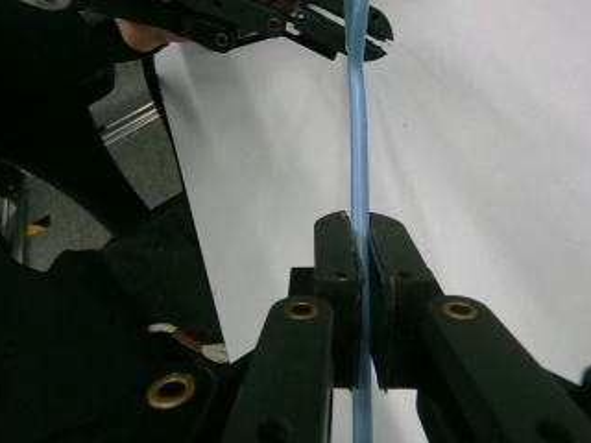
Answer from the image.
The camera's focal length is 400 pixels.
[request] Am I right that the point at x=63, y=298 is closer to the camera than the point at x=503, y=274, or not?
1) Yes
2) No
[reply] 2
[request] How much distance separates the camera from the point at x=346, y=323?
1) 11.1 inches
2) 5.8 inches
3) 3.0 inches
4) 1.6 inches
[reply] 3
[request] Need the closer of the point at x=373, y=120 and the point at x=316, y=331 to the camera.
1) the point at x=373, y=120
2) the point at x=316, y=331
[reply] 2
